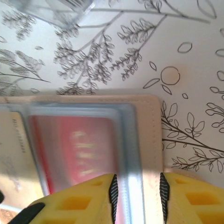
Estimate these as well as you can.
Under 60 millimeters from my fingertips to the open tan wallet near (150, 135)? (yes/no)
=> yes
